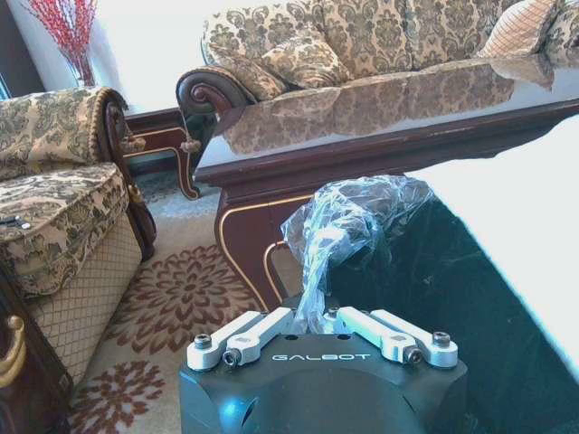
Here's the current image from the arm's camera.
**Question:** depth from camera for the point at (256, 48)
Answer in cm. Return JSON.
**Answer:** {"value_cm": 208.8}

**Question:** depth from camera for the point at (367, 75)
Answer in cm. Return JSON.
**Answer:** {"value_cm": 217.5}

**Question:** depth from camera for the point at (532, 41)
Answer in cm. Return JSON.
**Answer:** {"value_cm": 180.7}

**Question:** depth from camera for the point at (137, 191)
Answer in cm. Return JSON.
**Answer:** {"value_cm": 135.3}

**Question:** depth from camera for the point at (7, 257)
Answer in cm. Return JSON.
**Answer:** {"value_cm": 66.7}

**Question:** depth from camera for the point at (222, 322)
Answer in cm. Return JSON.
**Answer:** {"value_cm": 101.1}

